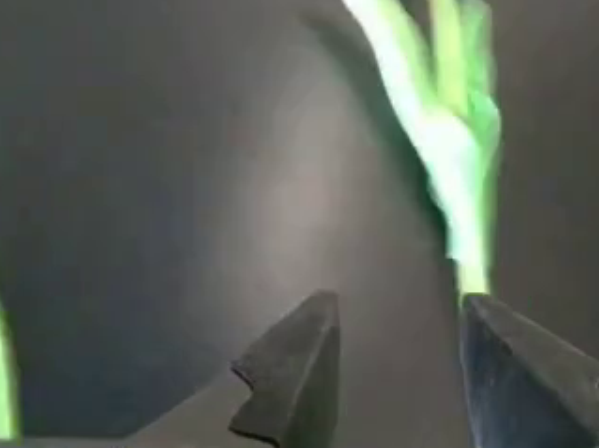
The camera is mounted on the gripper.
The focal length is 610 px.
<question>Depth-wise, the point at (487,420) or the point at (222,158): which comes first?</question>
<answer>The point at (487,420)</answer>
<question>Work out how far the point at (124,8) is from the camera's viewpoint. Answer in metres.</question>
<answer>0.209 meters</answer>
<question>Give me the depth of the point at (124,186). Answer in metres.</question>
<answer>0.196 meters</answer>
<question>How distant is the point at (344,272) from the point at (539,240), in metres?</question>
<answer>0.073 meters</answer>
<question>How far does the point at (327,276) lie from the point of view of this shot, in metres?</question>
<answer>0.199 meters</answer>
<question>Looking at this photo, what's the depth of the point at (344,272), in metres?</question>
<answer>0.200 meters</answer>
